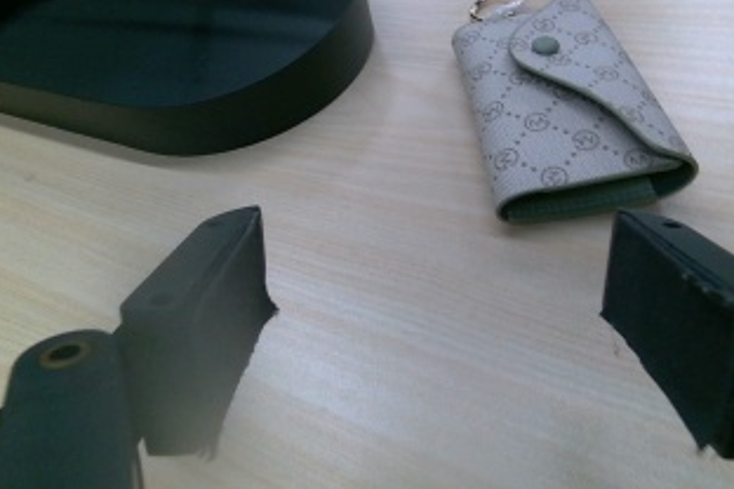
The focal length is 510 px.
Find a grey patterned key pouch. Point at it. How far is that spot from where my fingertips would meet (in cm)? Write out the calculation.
Where the fingertips would meet: at (429, 245), depth ≈ 11.2 cm
Grey patterned key pouch: at (568, 102), depth ≈ 18.1 cm
Forward = object depth − fingertip depth = 18.1 − 11.2 = 6.9 cm
Right of the fingertips ≈ 5.5 cm
Down from the fingertips ≈ -4.6 cm
Distance = √(forward² + right² + down²) = √(6.9² + 5.5² + (-4.6)²) = 10.0 cm
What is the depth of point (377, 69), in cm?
24.8
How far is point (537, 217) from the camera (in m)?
0.173
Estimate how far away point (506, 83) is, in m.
0.193
